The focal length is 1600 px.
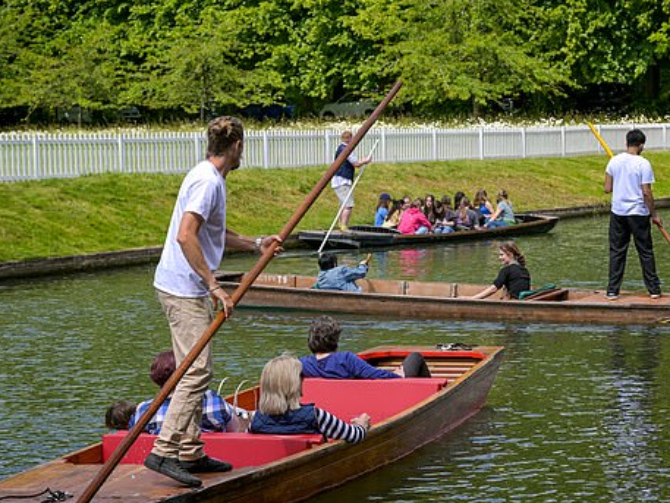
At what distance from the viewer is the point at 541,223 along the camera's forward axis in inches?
1283

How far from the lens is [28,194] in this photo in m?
30.9

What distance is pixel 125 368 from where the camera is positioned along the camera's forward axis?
1691 centimetres

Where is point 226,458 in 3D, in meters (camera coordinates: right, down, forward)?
(-0.75, 1.42, 11.04)

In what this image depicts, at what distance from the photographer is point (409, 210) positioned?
102ft

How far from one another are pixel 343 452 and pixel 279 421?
23.2 inches

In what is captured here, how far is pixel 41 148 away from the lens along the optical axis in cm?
3258

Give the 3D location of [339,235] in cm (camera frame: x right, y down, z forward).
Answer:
(8, -30, 2996)

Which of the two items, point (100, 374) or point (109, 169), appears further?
point (109, 169)

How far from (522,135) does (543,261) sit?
18010 mm

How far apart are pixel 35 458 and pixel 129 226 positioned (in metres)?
18.3

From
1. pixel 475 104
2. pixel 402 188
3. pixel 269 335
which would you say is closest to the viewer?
pixel 269 335

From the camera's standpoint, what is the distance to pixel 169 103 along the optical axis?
4759cm

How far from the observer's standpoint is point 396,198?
37.2m

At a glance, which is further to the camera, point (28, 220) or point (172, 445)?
point (28, 220)

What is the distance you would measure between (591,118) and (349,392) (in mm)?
43594

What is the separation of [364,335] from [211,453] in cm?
817

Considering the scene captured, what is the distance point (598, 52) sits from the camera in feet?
185

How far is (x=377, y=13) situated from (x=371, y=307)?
1268 inches

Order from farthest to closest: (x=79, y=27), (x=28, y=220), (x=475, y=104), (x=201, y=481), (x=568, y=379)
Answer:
(x=79, y=27) > (x=475, y=104) > (x=28, y=220) > (x=568, y=379) > (x=201, y=481)

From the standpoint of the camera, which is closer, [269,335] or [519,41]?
[269,335]

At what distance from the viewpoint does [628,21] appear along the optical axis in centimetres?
5633

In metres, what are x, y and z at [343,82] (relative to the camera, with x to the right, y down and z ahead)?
(0.32, -6.16, 58.62)
